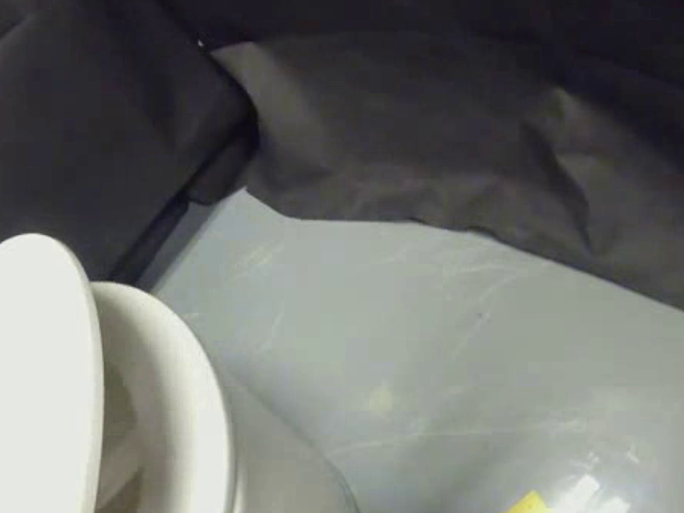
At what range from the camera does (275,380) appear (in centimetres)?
84.6

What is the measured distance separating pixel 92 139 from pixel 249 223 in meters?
0.428

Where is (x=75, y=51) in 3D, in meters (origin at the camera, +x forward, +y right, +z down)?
(0.709, -0.405, -0.444)

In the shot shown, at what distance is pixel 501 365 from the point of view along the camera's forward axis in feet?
2.465

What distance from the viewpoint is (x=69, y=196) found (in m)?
0.807

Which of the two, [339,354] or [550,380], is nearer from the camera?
[550,380]

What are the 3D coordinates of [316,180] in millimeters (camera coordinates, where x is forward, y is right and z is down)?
(1092, -46, -191)

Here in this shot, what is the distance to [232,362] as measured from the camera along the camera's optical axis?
0.894m

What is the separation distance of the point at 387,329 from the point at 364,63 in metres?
0.542

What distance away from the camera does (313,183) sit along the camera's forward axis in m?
1.097

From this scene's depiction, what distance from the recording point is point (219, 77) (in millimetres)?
1022

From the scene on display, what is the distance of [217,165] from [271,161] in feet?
0.426

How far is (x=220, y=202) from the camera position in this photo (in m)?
1.208

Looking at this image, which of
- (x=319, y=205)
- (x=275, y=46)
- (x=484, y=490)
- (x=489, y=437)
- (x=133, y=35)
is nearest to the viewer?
(x=484, y=490)

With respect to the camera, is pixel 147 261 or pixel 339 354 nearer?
pixel 339 354

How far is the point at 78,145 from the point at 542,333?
2.880 ft

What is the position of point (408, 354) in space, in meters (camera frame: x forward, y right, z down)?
(0.809, 0.116, 0.178)

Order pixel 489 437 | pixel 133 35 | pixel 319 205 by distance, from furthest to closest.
pixel 319 205 > pixel 133 35 > pixel 489 437

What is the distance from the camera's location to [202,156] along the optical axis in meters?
1.067

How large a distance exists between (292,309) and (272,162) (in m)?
0.433

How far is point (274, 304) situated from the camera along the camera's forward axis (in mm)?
956

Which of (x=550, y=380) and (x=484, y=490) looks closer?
(x=484, y=490)

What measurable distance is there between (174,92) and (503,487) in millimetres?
1000
